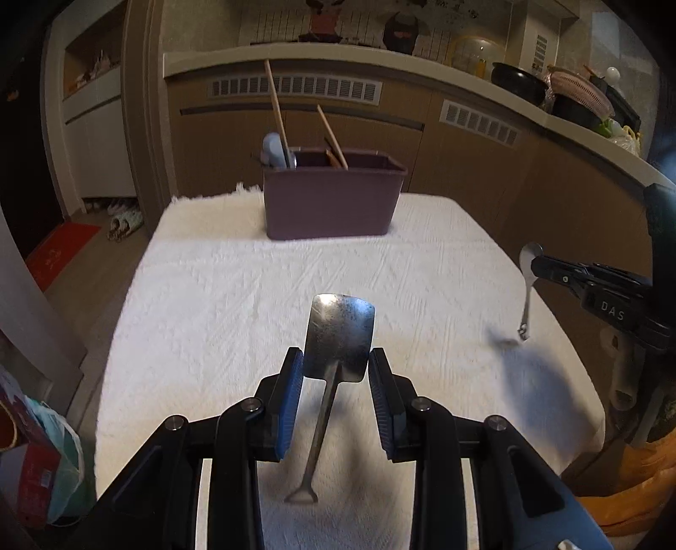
- Checking: how far is the surface at <240, 78> from my camera right now?
(a) 296 mm
(b) 605 mm
- b
- What's the camera's distance to the surface at <405, 152>?
(a) 488 mm
(b) 323 mm
(c) 1114 mm
(d) 737 mm
- d
- Could you estimate how far the surface at <221, 193> is from the camera?
(a) 577 mm
(b) 940 mm
- b
